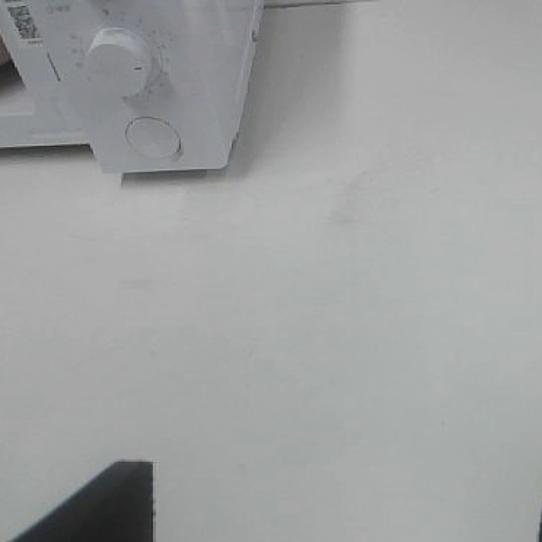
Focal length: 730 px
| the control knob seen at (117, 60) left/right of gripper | Left |
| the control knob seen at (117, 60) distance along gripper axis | 35 centimeters |
